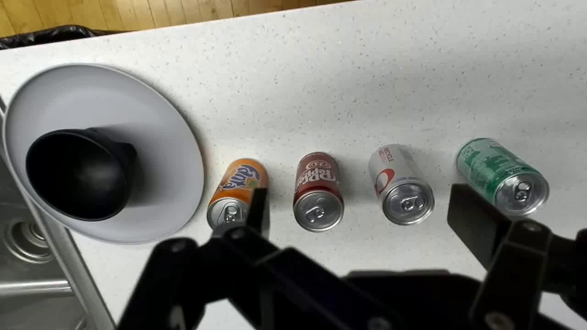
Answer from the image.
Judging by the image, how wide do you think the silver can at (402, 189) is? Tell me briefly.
Looks like 5.1 centimetres.
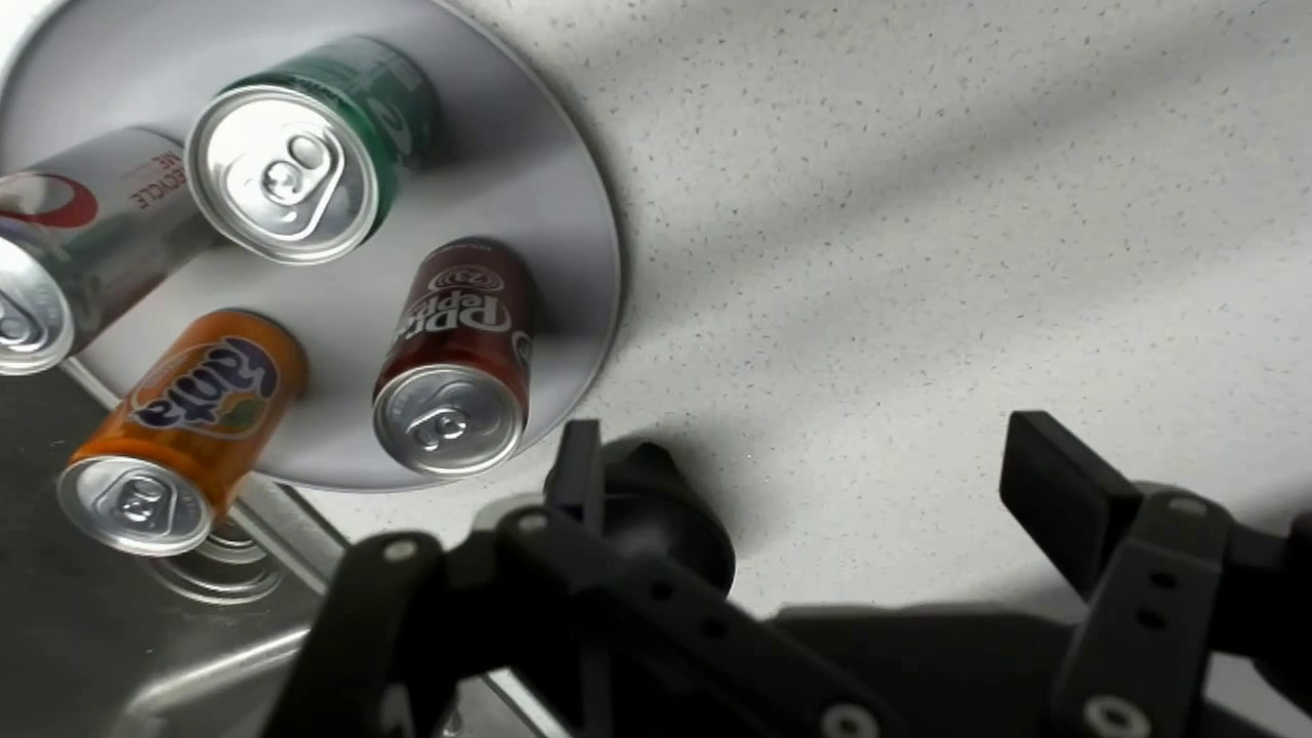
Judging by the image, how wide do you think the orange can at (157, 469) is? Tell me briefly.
Looks like 5.5 centimetres.
